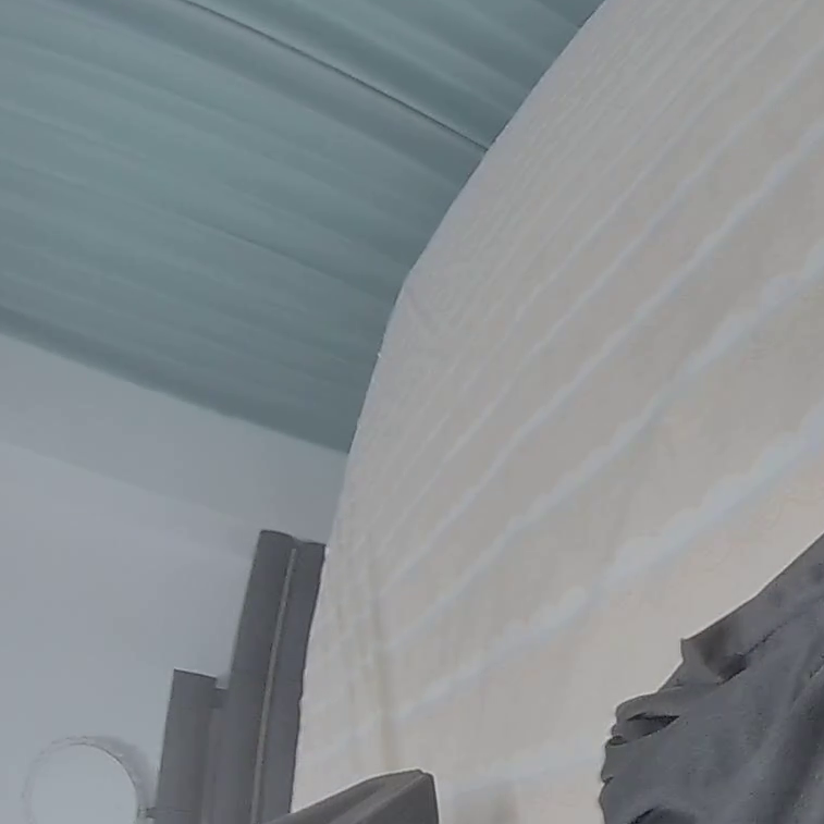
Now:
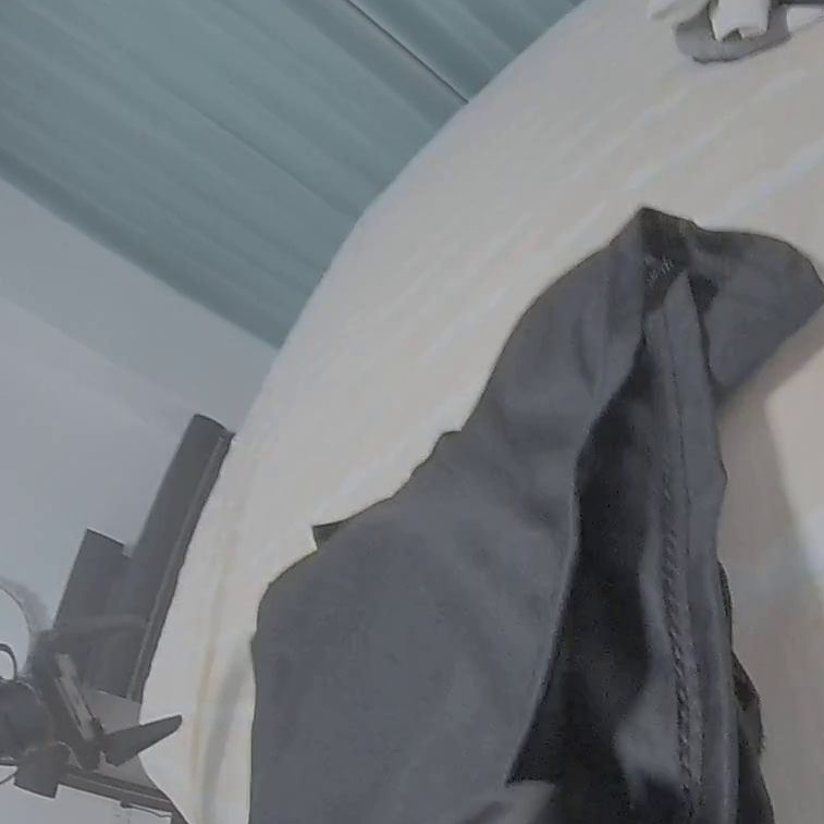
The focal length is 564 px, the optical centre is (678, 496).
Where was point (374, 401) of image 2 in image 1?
[609, 444]
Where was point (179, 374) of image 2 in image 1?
[234, 495]
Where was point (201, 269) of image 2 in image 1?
[238, 384]
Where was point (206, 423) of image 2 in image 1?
[275, 538]
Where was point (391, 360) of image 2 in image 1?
[607, 389]
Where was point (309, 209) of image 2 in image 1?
[338, 298]
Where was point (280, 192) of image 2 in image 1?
[304, 287]
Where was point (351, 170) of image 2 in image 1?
[374, 248]
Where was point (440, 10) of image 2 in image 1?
[436, 59]
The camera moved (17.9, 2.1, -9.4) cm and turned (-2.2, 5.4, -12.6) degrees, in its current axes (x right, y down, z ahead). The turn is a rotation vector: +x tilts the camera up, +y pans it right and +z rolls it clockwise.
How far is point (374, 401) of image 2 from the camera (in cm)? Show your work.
In image 1: (609, 444)
Lens distortion: too large to triangulate
Estimated depth ≈ 40.8 cm
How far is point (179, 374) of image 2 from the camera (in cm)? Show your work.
In image 1: (234, 495)
Lens distortion: too large to triangulate
Estimated depth ≈ 189.8 cm
